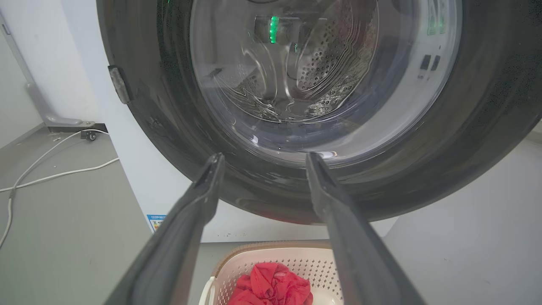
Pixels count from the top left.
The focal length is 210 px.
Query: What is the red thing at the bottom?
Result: It is a crumpled piece of red fabric.
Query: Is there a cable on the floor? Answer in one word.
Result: Yes
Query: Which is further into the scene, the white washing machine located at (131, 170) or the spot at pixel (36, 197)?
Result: spot at pixel (36, 197)
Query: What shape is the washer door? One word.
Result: Round
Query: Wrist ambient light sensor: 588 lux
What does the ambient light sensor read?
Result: 588 lux
